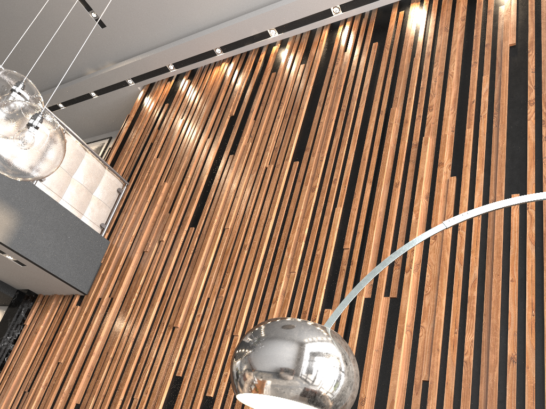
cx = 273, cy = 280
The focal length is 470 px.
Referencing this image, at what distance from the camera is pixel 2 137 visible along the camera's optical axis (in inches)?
51.7

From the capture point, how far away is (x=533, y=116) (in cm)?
311

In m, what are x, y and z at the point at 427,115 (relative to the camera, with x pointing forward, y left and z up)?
(3.57, -1.18, 1.26)

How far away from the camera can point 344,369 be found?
1044 mm

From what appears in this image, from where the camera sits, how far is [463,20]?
3.91m

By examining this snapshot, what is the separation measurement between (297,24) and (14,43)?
4.09 m

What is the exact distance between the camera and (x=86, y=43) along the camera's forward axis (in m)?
6.05

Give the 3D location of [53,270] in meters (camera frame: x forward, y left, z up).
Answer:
(4.21, 1.98, 0.09)

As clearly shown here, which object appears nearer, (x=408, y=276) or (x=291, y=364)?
(x=291, y=364)

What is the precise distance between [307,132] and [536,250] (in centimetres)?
223

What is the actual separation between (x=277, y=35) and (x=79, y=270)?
3.23 metres

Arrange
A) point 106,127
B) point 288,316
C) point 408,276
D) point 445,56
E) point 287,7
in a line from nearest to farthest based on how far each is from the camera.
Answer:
point 408,276
point 288,316
point 445,56
point 287,7
point 106,127

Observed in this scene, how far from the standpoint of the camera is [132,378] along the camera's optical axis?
3.68m

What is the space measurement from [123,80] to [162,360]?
429cm

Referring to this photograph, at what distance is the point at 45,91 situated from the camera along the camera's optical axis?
6892mm

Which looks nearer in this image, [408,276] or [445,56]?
[408,276]

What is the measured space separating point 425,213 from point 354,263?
58cm

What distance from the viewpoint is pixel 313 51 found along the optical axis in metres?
4.75

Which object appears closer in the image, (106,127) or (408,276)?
(408,276)

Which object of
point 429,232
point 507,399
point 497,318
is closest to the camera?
point 429,232

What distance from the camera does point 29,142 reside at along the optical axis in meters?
1.34

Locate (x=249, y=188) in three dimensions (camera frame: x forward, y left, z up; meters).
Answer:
(4.13, 0.21, 0.81)

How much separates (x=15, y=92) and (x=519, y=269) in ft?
8.50
